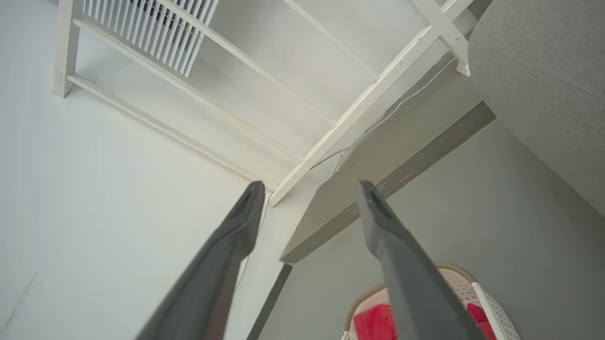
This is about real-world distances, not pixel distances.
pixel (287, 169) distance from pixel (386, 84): 53.4 centimeters
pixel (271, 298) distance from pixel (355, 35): 110.1 centimeters
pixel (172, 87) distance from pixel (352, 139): 73.5 centimeters
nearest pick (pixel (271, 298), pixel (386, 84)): pixel (386, 84)
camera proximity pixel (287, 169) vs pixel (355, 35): pixel (355, 35)
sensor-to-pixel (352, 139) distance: 99.7 centimeters
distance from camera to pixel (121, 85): 76.6 centimeters
